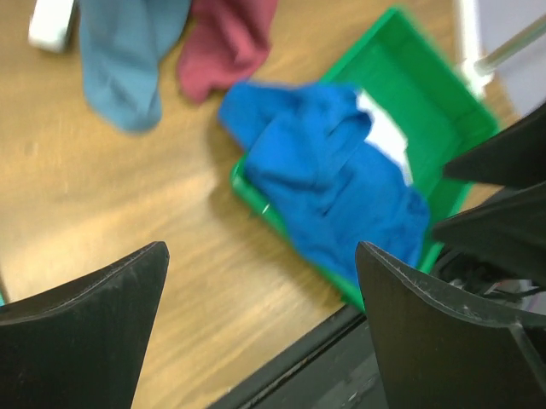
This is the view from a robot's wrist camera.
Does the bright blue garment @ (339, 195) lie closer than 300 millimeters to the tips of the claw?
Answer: Yes
